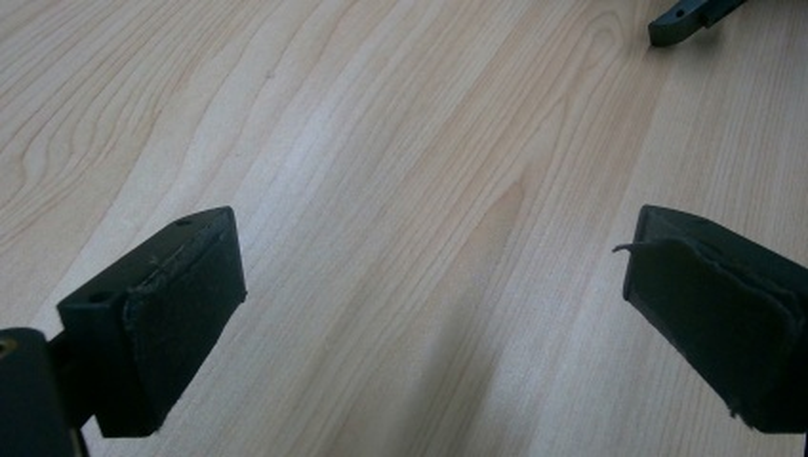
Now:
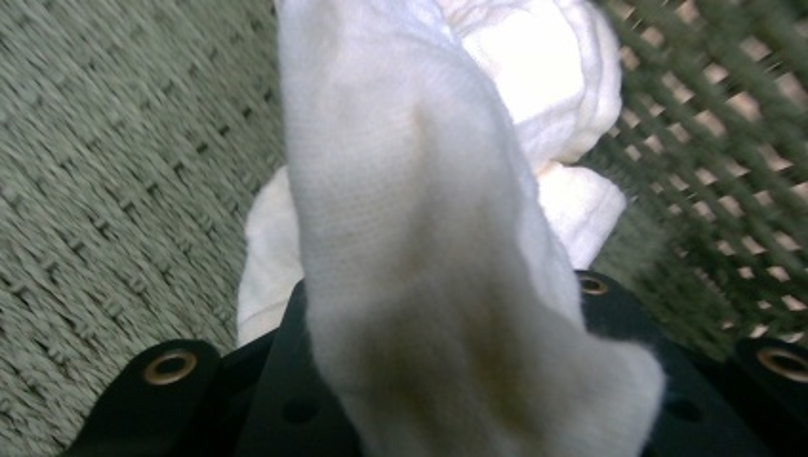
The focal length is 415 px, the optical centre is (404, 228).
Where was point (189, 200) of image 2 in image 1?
out of view
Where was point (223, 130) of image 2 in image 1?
out of view
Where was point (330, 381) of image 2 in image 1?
moved
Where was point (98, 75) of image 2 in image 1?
out of view
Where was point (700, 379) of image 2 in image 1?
on the gripper
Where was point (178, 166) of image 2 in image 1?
out of view
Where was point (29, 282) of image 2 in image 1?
out of view
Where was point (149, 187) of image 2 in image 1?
out of view
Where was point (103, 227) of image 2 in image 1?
out of view
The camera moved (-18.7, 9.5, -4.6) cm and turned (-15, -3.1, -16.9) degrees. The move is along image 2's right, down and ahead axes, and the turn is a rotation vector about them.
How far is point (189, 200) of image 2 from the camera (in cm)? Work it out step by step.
Same point in image 1: out of view, so can't triangulate
Estimated depth ~ 14.6 cm
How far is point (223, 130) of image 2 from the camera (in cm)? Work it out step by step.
Same point in image 1: out of view, so can't triangulate
Estimated depth ~ 14.9 cm
